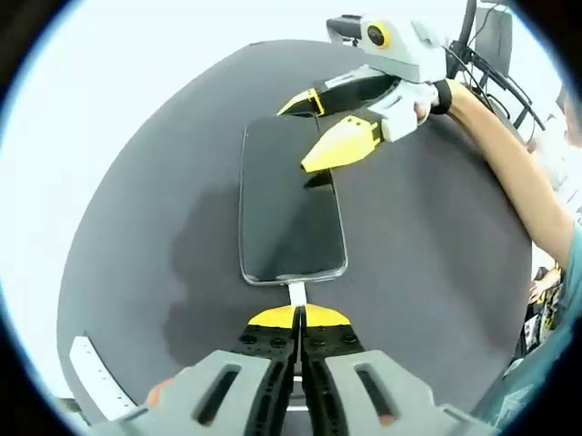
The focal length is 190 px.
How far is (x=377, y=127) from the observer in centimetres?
11.7

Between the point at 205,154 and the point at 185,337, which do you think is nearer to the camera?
the point at 185,337

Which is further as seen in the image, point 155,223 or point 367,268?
point 155,223

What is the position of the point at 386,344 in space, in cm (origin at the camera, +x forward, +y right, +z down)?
(10.8, 6.8, 9.2)

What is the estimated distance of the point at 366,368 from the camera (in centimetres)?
5.0

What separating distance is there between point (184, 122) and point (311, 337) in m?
0.30

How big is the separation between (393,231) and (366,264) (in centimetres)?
3.6

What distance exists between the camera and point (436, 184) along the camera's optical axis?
15.3 cm

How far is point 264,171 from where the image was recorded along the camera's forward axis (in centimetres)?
15.6

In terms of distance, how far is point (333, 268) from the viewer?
0.13 meters

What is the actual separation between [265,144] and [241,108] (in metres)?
0.10

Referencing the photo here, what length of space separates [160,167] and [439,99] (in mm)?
330

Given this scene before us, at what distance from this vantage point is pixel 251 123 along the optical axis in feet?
0.60

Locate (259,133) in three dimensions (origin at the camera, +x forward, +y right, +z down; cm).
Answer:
(17.5, -3.4, -8.5)

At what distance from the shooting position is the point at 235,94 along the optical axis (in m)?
0.23

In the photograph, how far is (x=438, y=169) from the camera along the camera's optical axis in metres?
0.16

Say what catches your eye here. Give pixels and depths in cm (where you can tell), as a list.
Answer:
- power strip [95, 386]
- black phone [291, 203]: 14.2 cm
- dark round table [135, 226]: 16.4 cm
- white cable connector [297, 293]

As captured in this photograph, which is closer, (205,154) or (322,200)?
(322,200)
